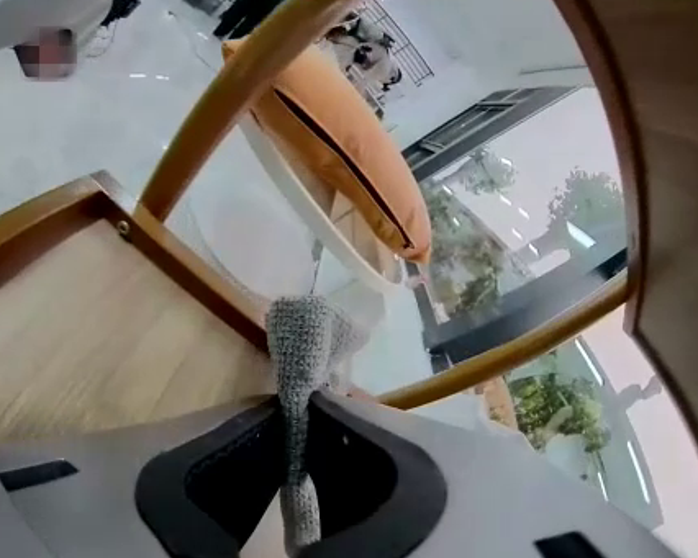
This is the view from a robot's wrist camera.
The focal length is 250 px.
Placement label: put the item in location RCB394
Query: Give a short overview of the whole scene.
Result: A gripper at the bottom of a tilted, wide-angle view pinches a piece of grey textured fabric. Around it are curved wooden bars and flat wooden panels that look like furniture, with an orange cushion just behind. Farther back are a pale shiny floor, dark-framed glass and leafy green plants.
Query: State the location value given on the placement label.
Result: The location on the label is RCB394.
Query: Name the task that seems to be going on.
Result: Handling a grey cloth with a gripper
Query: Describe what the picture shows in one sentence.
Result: A gripper with black-edged jaws holds a grey knitted cloth near wooden furniture, with an orange cushion and green plants beyond it.
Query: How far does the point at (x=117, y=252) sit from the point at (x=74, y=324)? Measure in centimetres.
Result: 4.1cm
